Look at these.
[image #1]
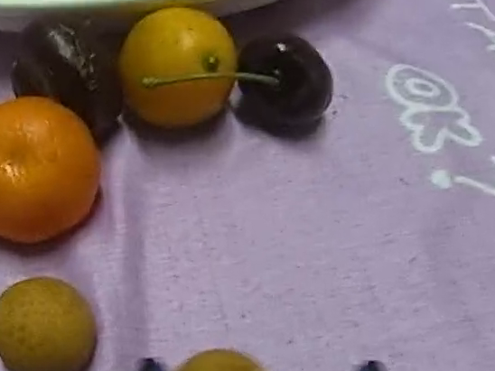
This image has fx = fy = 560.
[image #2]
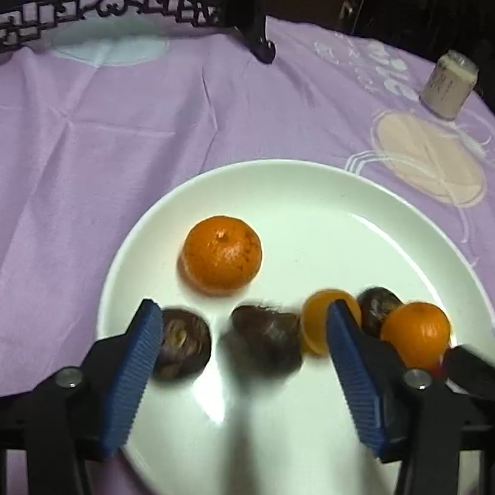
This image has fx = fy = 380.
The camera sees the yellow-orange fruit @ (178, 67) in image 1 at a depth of 0.144 meters.
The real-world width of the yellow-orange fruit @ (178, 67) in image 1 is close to 0.034 meters.
